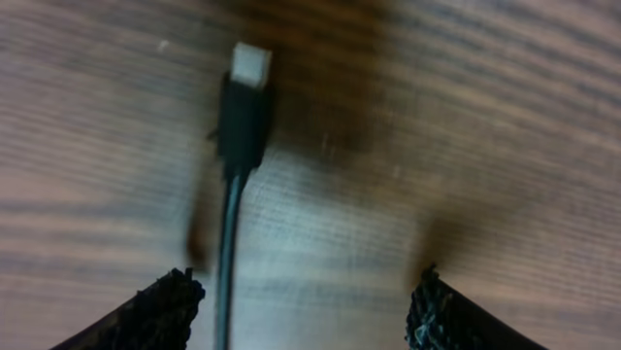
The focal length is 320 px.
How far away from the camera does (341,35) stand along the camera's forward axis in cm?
6.9

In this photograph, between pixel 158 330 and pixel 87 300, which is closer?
pixel 158 330

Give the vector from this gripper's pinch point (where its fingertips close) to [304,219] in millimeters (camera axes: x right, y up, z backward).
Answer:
(-1, 21, 2)

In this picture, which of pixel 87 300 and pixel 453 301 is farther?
pixel 87 300

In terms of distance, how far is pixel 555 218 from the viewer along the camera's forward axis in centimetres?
9.1

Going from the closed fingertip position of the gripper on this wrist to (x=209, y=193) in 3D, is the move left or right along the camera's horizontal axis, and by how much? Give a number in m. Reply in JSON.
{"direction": "left", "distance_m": 0.028}

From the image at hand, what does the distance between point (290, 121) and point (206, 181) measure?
30 mm

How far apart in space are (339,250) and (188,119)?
0.058m

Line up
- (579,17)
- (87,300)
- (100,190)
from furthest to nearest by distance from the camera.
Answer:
(87,300) > (100,190) > (579,17)

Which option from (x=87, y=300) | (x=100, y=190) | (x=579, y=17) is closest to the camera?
(x=579, y=17)

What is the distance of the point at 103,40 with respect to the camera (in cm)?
7.1

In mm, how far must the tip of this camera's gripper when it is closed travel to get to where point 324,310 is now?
23

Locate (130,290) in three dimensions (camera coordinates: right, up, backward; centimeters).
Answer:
(-6.2, -4.1, -11.0)

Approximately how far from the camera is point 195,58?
7.2cm

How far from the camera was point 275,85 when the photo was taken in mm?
75

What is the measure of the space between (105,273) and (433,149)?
112mm

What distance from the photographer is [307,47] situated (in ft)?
0.231

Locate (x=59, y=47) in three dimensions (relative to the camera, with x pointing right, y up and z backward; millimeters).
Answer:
(-57, 29, -72)

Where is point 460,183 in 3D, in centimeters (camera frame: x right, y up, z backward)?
(4.2, -0.3, -8.6)

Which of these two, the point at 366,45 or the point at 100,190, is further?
the point at 100,190

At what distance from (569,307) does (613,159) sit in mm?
58

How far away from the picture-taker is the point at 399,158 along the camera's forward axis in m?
0.083

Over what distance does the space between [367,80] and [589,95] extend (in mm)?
53

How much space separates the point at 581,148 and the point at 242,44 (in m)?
0.089

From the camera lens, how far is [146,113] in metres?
0.079

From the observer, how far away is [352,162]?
0.275 feet

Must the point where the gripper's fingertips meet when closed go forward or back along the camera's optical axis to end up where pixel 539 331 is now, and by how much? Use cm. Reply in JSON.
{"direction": "forward", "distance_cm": 2.0}
